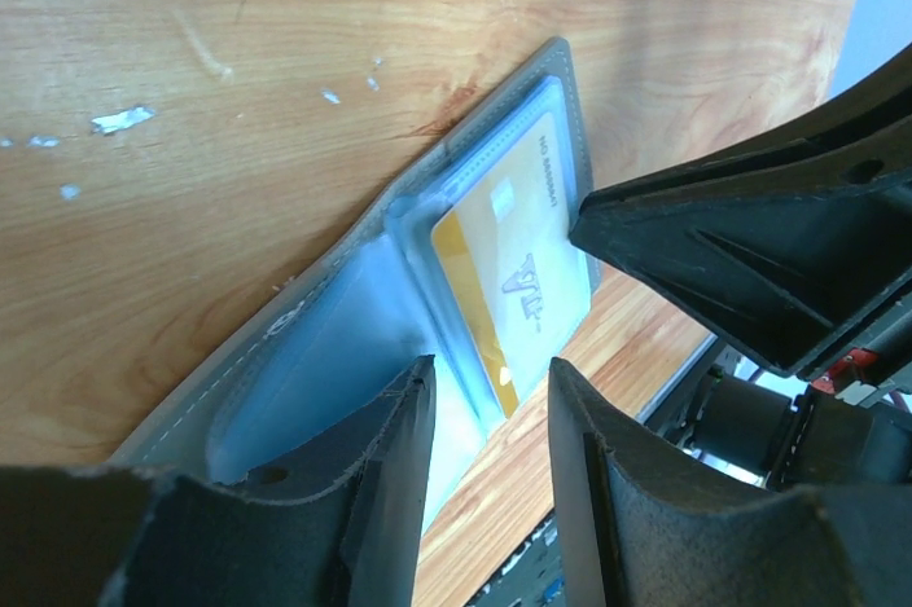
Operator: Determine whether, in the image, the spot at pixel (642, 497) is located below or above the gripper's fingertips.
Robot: below
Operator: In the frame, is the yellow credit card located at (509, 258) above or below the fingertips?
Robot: above
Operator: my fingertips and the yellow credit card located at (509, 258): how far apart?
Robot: 0.032 meters
